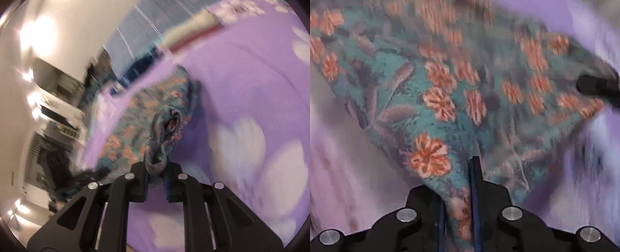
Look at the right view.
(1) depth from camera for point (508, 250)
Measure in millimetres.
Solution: 70 millimetres from the camera.
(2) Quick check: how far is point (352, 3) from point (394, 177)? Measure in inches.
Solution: My estimate is 6.1 inches.
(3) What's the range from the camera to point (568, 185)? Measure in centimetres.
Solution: That's 23.4 centimetres.
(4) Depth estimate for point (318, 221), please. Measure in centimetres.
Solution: About 12.9 centimetres from the camera.
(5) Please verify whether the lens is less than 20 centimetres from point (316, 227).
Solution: Yes
